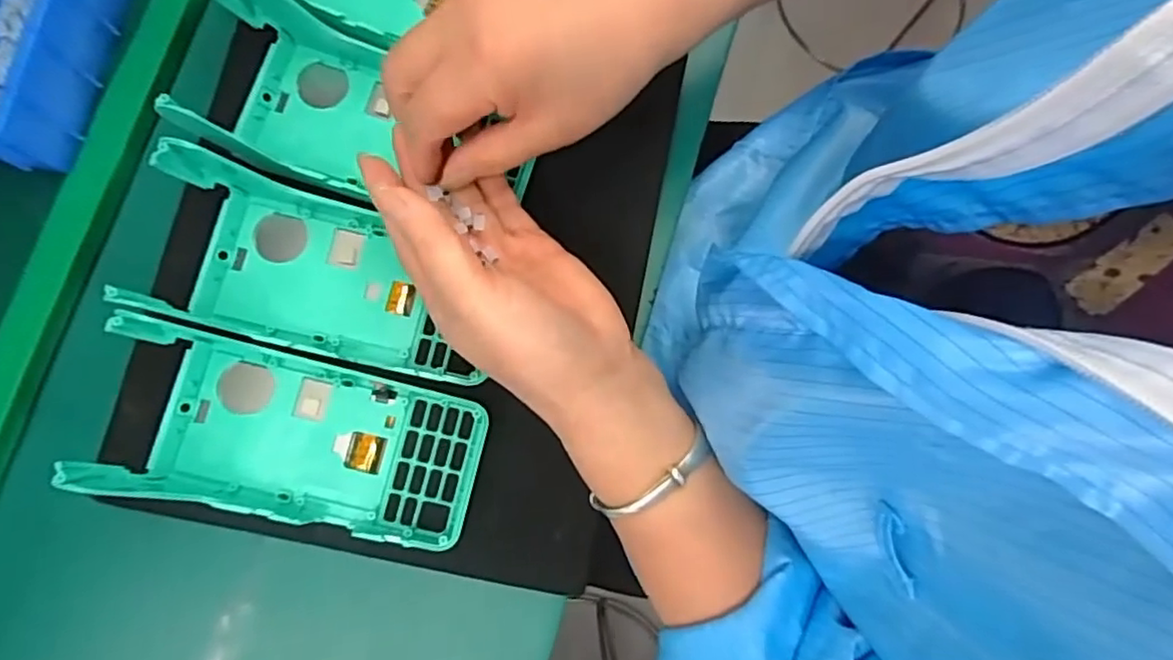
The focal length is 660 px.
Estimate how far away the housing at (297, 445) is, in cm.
31.8
